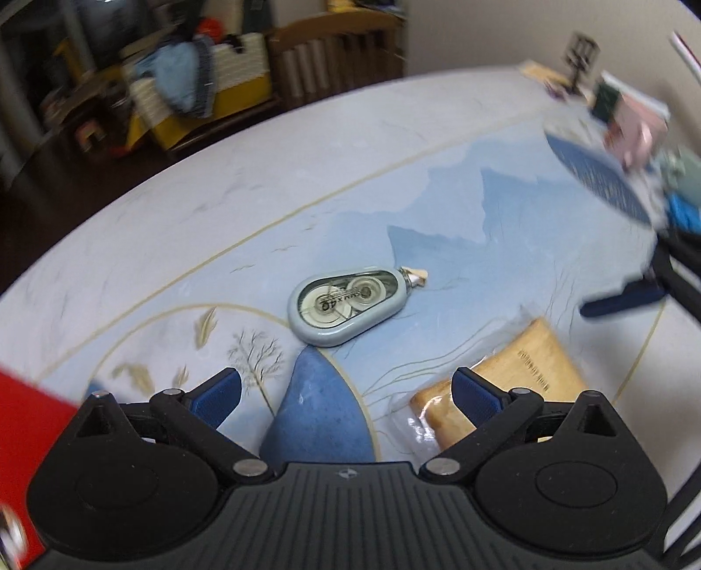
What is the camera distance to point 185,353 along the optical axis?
0.713 ft

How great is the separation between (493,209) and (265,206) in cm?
20.9

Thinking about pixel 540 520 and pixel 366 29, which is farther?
pixel 366 29

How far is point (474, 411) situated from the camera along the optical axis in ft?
0.40

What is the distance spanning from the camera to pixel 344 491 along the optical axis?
0.167ft

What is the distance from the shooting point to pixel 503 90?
1.376 ft

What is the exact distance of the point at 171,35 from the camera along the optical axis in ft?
4.21

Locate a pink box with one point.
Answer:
(635, 127)

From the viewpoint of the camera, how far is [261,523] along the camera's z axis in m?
0.04

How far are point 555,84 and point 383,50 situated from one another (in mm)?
624

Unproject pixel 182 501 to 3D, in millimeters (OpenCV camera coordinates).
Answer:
(-28, 36, 43)

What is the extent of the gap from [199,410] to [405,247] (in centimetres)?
19.9

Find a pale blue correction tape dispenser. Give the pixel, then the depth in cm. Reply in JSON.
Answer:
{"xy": [346, 307], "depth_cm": 21.4}

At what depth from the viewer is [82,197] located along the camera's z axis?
5.212 ft

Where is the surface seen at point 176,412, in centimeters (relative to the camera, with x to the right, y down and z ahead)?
(-4.8, 3.4, 7.9)

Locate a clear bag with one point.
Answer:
(526, 377)

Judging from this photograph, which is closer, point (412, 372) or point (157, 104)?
point (412, 372)

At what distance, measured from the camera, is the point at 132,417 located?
0.255 ft

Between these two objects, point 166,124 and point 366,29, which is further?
point 166,124

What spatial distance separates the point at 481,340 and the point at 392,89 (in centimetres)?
38.7
